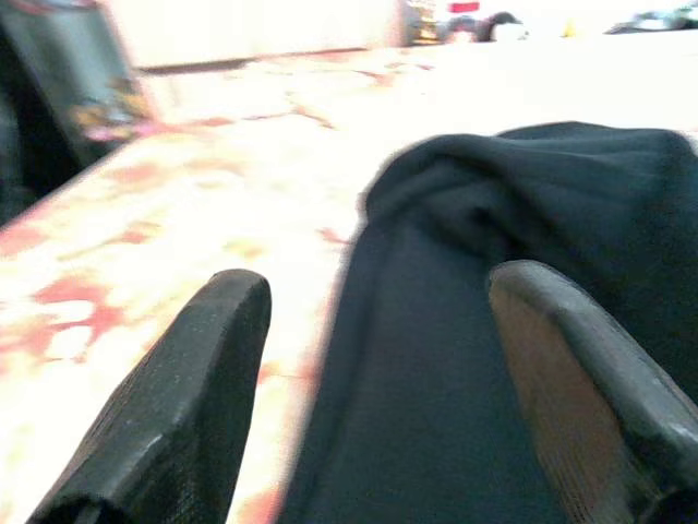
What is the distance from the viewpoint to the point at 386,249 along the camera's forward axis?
0.239 metres

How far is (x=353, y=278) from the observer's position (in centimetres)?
23.1

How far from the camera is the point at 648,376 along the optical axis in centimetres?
6.1

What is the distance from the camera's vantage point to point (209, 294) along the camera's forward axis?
0.084 metres

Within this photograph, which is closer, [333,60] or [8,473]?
[8,473]

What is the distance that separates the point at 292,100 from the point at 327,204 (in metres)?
0.295

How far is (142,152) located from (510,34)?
1059 millimetres

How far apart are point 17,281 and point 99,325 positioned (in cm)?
10.1

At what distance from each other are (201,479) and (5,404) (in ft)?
0.729

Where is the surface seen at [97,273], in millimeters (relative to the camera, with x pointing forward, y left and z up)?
(301, 175, -9)

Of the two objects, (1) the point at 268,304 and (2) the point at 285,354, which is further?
(2) the point at 285,354

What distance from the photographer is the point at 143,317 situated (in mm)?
258

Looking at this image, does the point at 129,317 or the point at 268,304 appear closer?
the point at 268,304

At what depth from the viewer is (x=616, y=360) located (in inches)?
2.46

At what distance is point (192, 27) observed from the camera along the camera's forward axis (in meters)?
0.895

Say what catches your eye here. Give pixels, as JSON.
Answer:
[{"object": "dark cloth", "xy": [525, 217]}]

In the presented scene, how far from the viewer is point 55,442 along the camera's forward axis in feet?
0.647

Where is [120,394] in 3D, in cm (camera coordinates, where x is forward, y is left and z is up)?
(6.1, 3.2, -1.9)
